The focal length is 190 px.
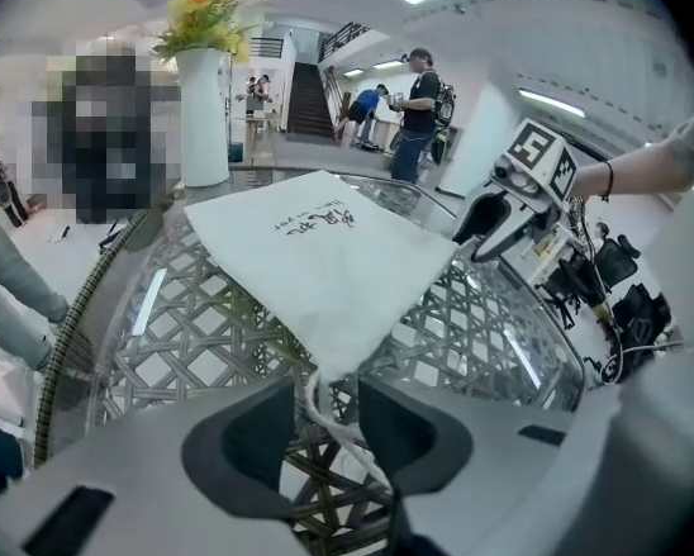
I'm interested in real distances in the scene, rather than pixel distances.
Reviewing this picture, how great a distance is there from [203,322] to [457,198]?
4742mm

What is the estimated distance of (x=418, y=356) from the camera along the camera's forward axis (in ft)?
0.49

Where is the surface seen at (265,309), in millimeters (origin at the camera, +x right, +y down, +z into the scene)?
(-68, 27, 149)

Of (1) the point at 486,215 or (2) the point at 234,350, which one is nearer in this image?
(2) the point at 234,350

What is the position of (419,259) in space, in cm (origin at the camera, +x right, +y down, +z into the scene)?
(8.6, -2.2, 21.9)

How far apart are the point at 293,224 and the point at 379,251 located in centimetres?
10.6

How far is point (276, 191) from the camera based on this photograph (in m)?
0.27

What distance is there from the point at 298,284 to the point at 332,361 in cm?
7.2

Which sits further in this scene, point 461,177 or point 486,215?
point 461,177

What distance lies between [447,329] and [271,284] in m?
0.18

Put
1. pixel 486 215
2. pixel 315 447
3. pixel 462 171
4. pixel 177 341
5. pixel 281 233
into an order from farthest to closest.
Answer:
1. pixel 462 171
2. pixel 486 215
3. pixel 281 233
4. pixel 177 341
5. pixel 315 447

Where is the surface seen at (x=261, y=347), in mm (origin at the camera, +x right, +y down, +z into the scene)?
(-62, 52, 126)

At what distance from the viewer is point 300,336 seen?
0.13 meters

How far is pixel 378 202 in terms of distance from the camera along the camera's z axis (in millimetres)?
378

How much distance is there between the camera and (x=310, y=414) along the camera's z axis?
9.9 centimetres

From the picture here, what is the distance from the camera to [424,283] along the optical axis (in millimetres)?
192

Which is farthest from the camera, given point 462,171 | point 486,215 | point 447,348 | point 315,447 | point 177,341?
point 462,171

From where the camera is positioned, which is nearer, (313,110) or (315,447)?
(315,447)

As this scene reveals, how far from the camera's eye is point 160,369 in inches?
3.48

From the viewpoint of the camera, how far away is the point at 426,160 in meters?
3.25

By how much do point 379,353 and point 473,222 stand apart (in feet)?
0.78

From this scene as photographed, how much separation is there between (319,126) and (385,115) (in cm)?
183.6

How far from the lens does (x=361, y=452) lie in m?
0.10
